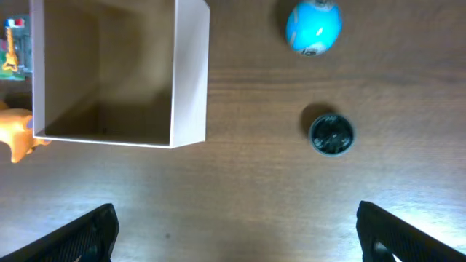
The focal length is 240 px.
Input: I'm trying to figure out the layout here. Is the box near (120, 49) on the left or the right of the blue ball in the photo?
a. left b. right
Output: a.
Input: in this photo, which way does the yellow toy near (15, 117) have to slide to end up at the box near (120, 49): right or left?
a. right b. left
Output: a.
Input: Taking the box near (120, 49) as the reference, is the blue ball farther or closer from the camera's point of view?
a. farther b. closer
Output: b.
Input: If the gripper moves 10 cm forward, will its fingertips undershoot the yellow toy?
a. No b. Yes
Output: b.
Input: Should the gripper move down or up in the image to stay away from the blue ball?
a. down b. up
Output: a.
